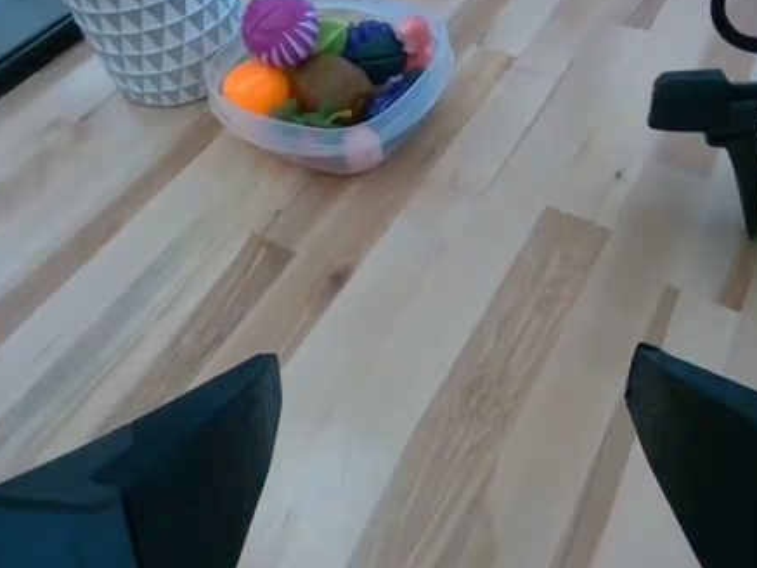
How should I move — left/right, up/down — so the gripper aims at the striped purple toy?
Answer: left by 9.5 centimeters, then up by 9.5 centimeters
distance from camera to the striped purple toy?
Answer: 39.3 centimeters
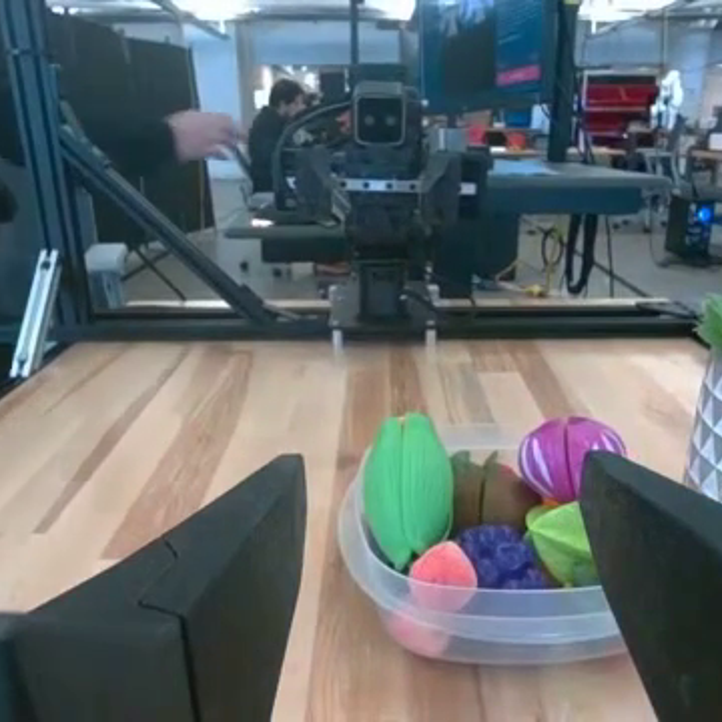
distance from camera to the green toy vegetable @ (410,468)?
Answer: 34.1 centimeters
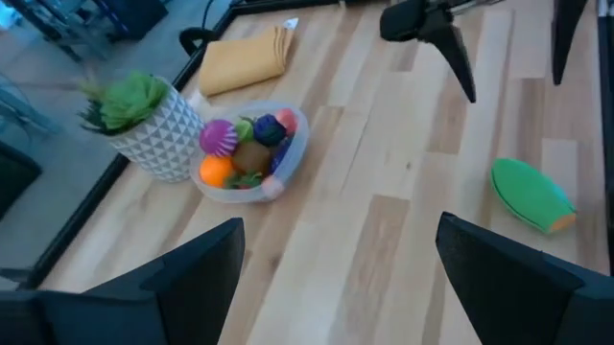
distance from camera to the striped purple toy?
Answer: 42.9 centimeters
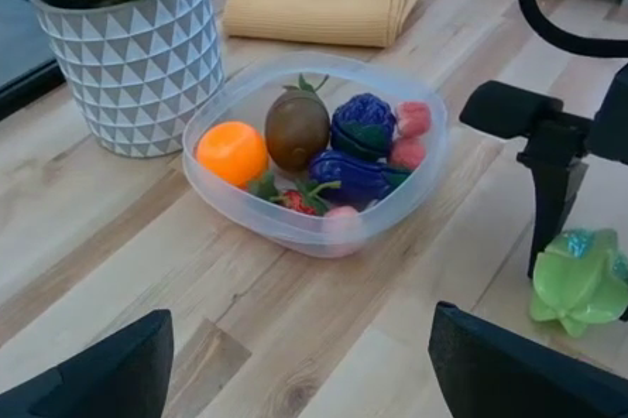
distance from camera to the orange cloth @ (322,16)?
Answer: 46.7 centimeters
